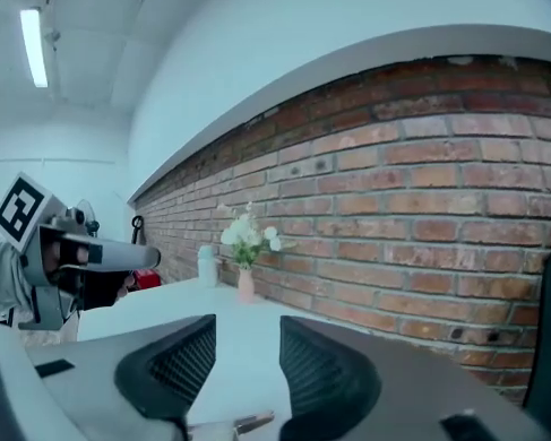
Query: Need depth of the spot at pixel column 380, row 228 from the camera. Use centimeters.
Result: 39.0 cm.
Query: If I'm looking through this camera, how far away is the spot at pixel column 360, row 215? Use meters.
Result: 0.420 m.
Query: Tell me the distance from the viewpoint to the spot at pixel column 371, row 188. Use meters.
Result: 0.403 m.
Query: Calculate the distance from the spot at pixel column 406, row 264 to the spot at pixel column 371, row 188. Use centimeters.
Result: 19.7 cm.
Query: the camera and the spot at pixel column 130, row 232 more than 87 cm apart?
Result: Yes.
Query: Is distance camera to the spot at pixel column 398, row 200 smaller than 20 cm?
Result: No.
